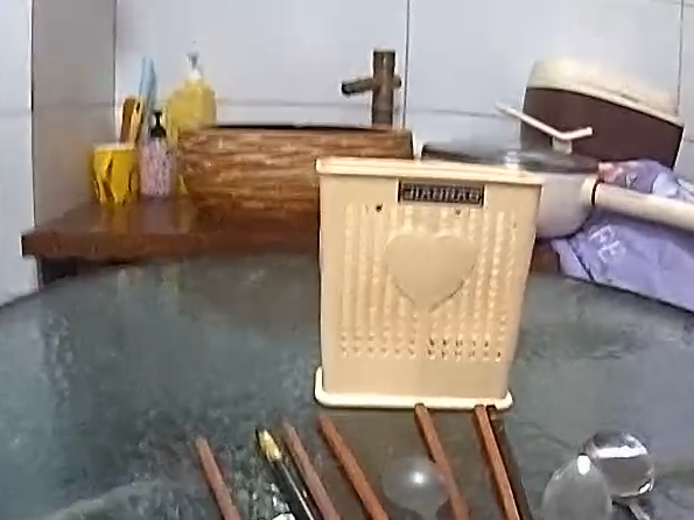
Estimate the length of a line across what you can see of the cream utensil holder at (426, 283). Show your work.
Real size ≈ 13.2 cm
Edge pixels: (321, 283), (527, 284)
Apparent size = √((527 − 321)² + (284 − 283)²) = 206 px
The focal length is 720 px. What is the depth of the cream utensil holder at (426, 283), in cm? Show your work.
Distance from the camera = focal length × real size / apparent size = 720 × 13.2 / 206 = 46.1 cm
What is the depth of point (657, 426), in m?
0.447
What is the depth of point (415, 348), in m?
0.459
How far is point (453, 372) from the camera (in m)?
0.464
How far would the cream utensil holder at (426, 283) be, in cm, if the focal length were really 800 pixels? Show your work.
Distance from the camera = focal length × real size / apparent size = 800 × 13.2 / 206 = 51.3 cm
